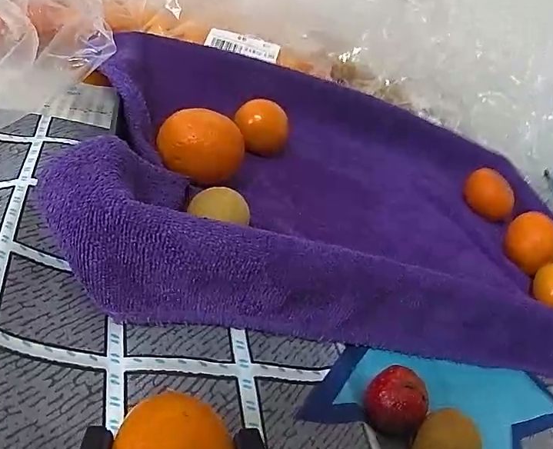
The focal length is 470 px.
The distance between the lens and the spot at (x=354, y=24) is 42.2 centimetres.
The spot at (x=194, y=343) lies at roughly 15.0 centimetres from the camera.
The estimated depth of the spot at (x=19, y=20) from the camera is 24.0 centimetres.
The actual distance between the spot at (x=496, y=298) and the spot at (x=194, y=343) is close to 12.6 centimetres.
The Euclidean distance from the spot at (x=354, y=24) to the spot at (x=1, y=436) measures 43.5 centimetres.
